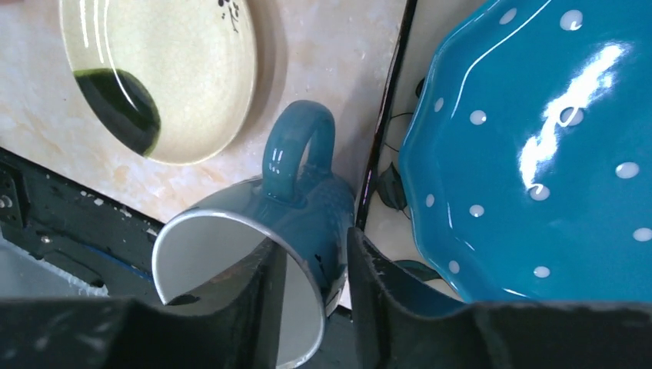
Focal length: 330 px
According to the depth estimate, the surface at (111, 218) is 0.309 m from the camera.
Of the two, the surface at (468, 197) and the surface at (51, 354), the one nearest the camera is the surface at (51, 354).
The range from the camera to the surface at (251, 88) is 0.197 m.
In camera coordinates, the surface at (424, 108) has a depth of 0.149 m.
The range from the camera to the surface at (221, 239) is 0.172 m.
